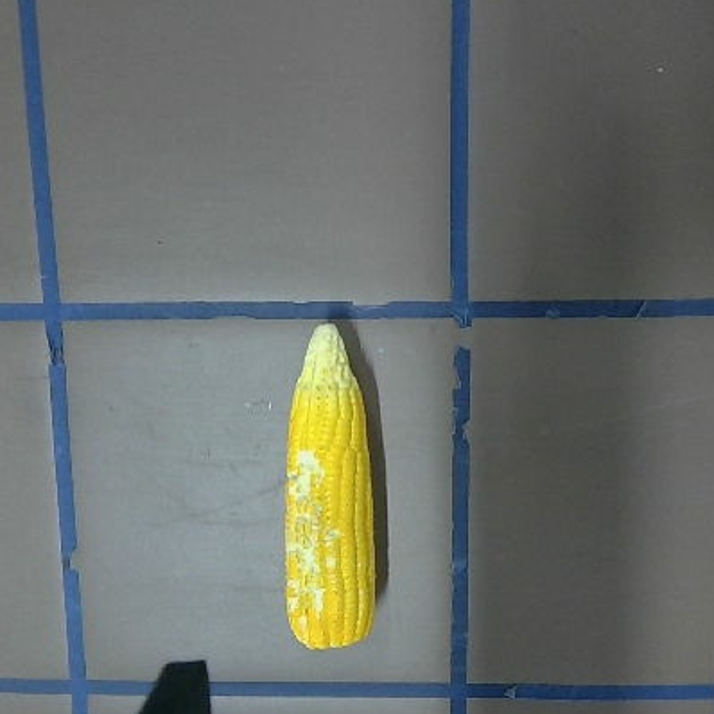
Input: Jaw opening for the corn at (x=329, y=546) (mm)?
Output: ~46 millimeters
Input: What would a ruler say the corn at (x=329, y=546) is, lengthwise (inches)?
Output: ~7.1 inches
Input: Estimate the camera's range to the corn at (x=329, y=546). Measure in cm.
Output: ~45.5 centimeters
